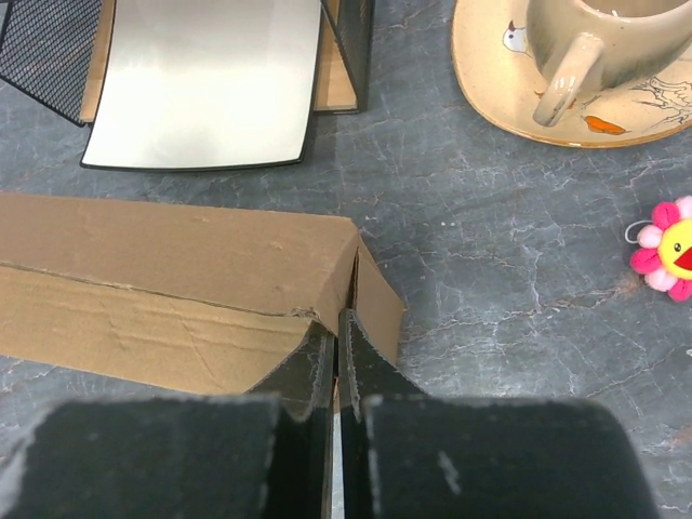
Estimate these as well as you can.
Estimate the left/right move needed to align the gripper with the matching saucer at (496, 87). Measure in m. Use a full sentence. The left-right offset of the matching saucer at (496, 87) with respect to the end effector is 0.122 m right.
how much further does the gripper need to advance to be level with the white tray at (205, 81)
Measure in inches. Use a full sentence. Only counting the approach direction, the white tray at (205, 81) is forward of the fingertip plane by 11.3 in.
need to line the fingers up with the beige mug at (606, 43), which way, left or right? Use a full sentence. Relative to the gripper, the beige mug at (606, 43) is on the right.
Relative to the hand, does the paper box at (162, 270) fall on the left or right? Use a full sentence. Relative to my fingers, the paper box at (162, 270) is on my left.
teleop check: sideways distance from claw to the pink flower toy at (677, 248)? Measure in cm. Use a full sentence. For the fingers to line up with the pink flower toy at (677, 248), the hand should shift 21.9 cm right.
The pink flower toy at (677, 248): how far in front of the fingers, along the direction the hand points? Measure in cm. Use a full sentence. Projected onto the approach axis, the distance from the fingertips to the pink flower toy at (677, 248) comes to 10.0 cm.
